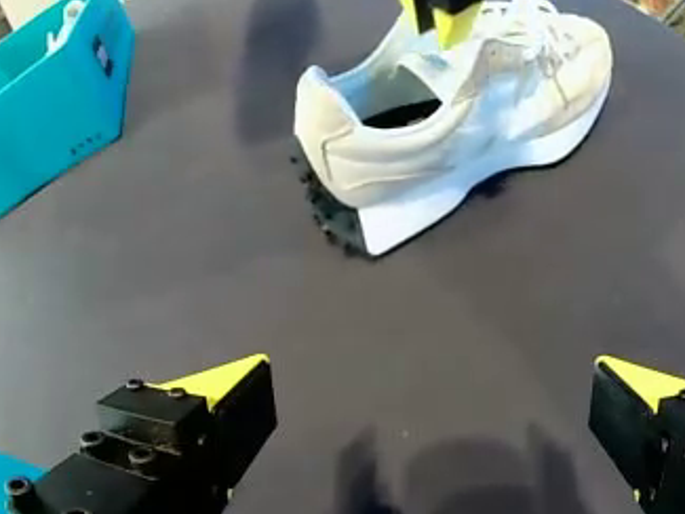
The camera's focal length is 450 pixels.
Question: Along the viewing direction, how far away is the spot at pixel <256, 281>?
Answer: About 12.6 inches.

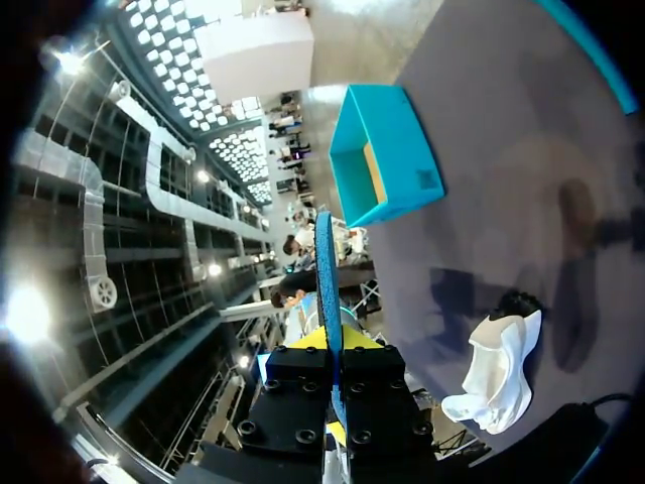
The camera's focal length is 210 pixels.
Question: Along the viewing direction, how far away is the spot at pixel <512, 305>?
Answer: About 9.1 inches.

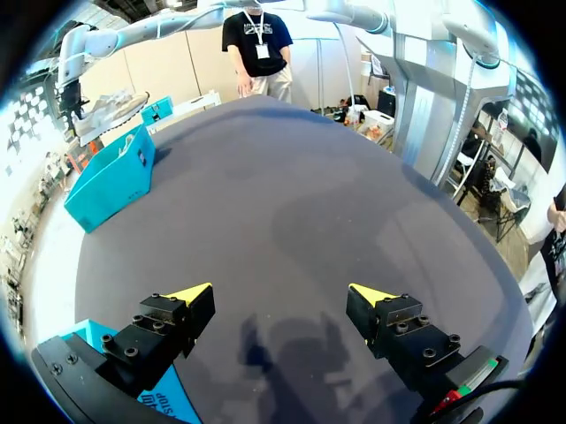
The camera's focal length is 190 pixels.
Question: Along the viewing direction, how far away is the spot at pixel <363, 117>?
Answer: About 86.4 inches.

